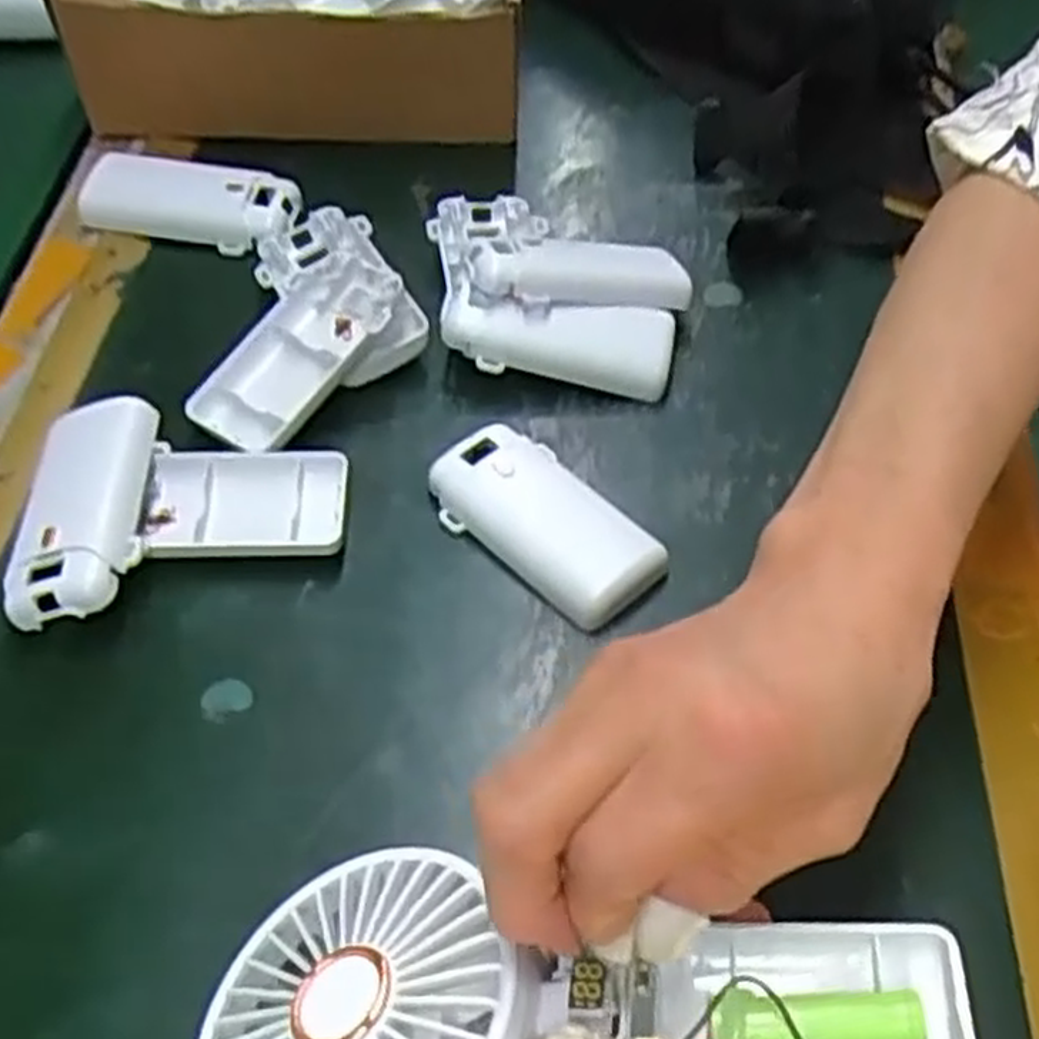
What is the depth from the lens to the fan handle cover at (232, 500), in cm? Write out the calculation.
Opposite edges: (144, 503), (346, 512)
Real size across the view ≈ 7.3 cm
Size in the image = sqrt((346 - 144)^2 + (512 - 503)^2) = 202 px
Focal length ≈ 1080 px
Distance = focal length * real size / size in the image = 1080 * 7.3 / 202 = 39.0 cm
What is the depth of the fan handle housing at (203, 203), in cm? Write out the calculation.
Opposite edges: (82, 185), (296, 222)
Real size across the view ≈ 9.7 cm
Size in the image = sqrt((296 - 82)^2 + (222 - 185)^2) = 217 px
Distance = focal length * real size / size in the image = 1080 * 9.7 / 217 = 48.3 cm
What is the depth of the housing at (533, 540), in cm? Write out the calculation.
Opposite edges: (450, 447), (633, 603)
Real size across the view ≈ 9.0 cm
Size in the image = sqrt((633 - 450)^2 + (603 - 447)^2) = 240 px
Distance = focal length * real size / size in the image = 1080 * 9.0 / 240 = 40.5 cm
